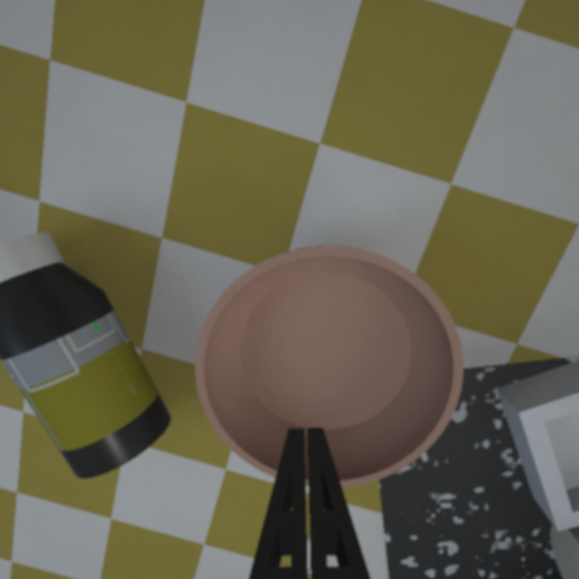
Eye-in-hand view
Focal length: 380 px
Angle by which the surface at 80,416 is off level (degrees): 17
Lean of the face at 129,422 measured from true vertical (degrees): 37
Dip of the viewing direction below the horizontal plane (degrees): 76
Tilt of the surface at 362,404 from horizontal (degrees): 0
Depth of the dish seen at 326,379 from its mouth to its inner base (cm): 2.4
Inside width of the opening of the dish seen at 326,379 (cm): 10.4
